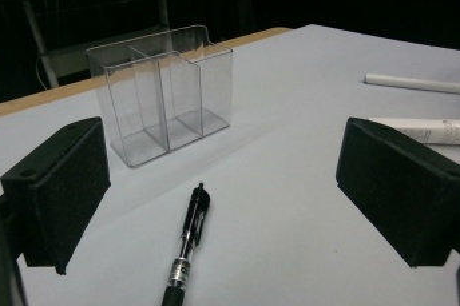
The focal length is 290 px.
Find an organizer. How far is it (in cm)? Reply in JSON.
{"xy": [161, 72], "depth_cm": 24.9}
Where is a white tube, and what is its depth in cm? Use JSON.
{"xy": [444, 131], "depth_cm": 27.3}
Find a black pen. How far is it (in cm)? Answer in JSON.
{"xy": [198, 205], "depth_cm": 22.4}
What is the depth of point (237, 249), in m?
0.20
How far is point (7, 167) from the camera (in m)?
0.29
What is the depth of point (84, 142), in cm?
8.5
